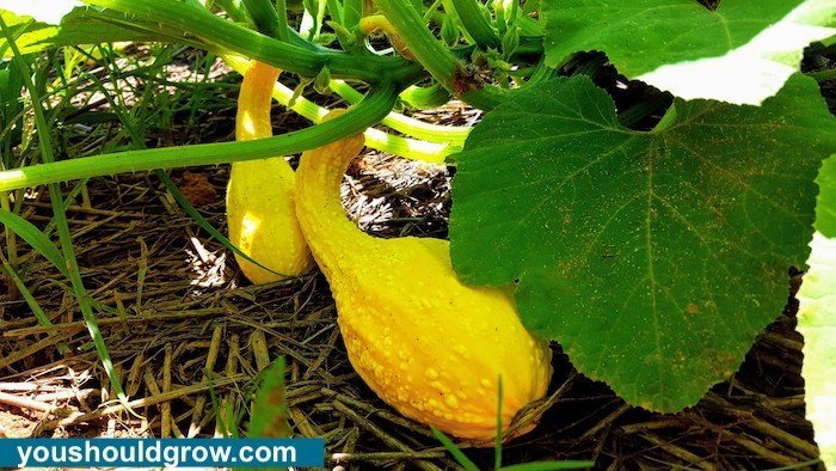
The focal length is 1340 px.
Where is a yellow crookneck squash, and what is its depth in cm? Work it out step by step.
Pixel: (416, 314)
Opposite edges: (296, 171), (509, 422)
Apparent size = sqrt((509 - 296)**2 + (422 - 171)**2) = 329 px
Real size ~ 17.0 cm
Distance from the camera = focal length * real size / apparent size = 1340 * 17.0 / 329 = 69.2 cm
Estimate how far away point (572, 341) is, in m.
0.661
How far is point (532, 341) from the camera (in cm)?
68.7
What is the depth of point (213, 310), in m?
0.801
